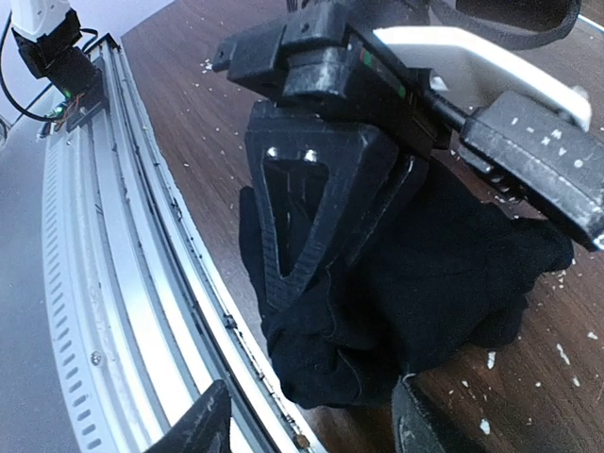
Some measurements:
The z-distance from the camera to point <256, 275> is 14 cm.
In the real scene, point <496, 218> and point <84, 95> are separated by 48 cm, point to point.
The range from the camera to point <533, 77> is 6 cm.
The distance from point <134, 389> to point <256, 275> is 11 cm.
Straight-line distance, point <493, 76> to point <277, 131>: 8 cm.
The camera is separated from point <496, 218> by 12 cm.
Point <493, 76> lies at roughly 8 cm from the camera.
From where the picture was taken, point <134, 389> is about 16 cm away.
